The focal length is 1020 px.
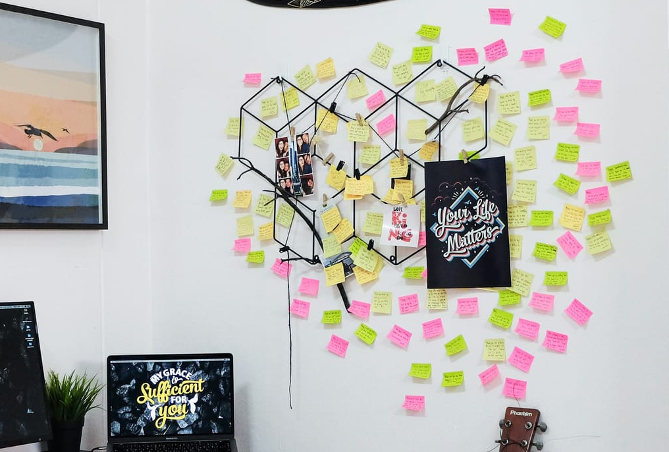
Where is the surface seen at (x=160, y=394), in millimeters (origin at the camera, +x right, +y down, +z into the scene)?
(-478, 465, 2805)

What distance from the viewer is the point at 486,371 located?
259cm

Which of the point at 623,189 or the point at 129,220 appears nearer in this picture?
the point at 623,189

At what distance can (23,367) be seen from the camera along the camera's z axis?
8.49ft

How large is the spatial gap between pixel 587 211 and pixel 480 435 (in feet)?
2.06

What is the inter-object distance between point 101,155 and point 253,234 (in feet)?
1.69

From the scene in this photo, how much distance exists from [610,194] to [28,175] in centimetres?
157

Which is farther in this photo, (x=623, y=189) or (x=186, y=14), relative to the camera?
(x=186, y=14)

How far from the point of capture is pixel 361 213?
282 centimetres

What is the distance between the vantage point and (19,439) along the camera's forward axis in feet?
8.33

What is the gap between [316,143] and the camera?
9.54ft

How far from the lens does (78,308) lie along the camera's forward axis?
3015 millimetres

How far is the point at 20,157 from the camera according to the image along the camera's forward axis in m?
2.84

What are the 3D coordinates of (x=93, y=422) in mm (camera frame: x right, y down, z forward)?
(-719, 584, 3030)

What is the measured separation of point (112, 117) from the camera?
3.15m

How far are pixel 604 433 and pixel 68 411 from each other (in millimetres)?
1427

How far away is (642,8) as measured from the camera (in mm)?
2412

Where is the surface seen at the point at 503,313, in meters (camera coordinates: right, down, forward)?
(0.43, 0.22, 2.57)

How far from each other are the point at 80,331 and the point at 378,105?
3.61 ft

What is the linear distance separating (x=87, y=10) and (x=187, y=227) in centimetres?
71

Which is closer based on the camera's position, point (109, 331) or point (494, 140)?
point (494, 140)
